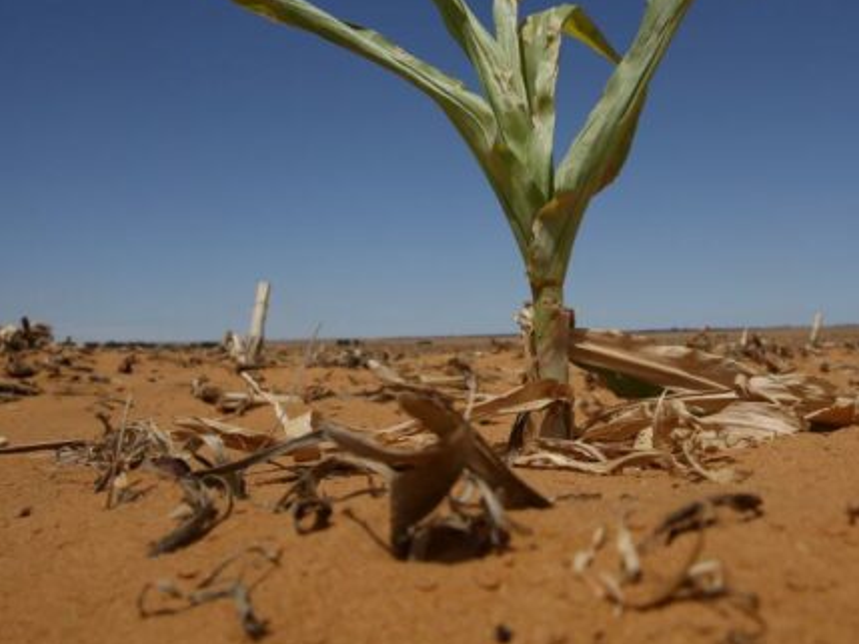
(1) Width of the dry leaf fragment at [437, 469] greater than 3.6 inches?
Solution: No
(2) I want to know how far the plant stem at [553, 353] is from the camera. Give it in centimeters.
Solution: 56.1 centimeters
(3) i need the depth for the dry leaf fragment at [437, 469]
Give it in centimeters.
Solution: 37.0 centimeters
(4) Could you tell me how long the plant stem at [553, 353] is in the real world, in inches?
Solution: 3.6 inches
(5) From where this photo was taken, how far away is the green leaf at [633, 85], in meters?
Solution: 0.595 meters
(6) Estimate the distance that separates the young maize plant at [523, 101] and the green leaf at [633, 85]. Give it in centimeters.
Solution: 7.1 centimeters
